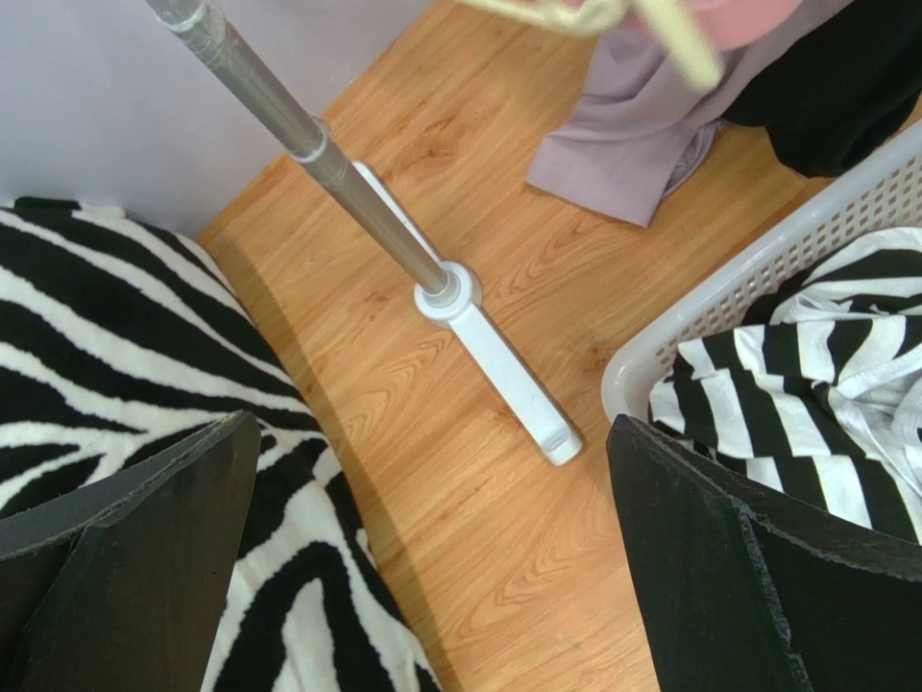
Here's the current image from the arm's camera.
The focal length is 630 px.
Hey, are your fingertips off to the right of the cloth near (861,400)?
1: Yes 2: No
2: No
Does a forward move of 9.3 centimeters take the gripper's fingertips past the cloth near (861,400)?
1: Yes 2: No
2: No
